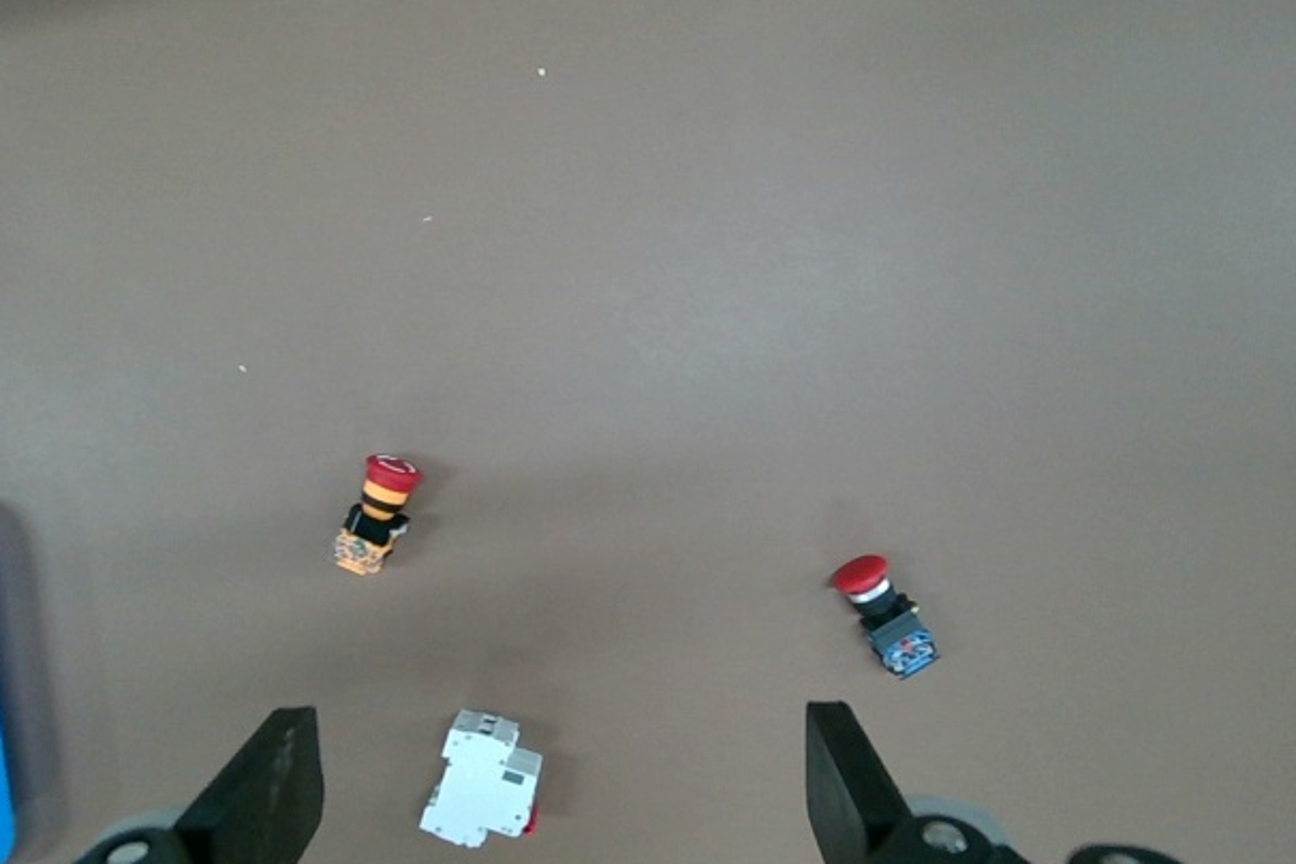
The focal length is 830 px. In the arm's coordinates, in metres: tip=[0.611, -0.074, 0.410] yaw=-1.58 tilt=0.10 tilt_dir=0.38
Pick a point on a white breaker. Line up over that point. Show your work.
White breaker: pixel (486, 794)
Where the gripper would land: (619, 491)
Error right in the image ≈ -0.091 m
Error up in the image ≈ -0.198 m
Image right, in the arm's axes = (cos(yaw), sin(yaw)) = (cos(-1.58), sin(-1.58)) = (-0.009, -1.000)
Image up, in the arm's axes = (-sin(yaw), cos(yaw)) = (1.000, -0.009)
Move = error right * image right + error up * image up = -0.091 * (-0.009, -1.000) + (-0.198) * (1.000, -0.009) = (-0.197, 0.093) m
Goal = tip + move = (0.611, -0.074) + (-0.197, 0.093) = (0.414, 0.019) m
Distance to move = sqrt((-0.197)^2 + 0.093^2) = 0.218 m
Lined up to begin with (within 0.02 m)? 0.218 >= 0.02, so no
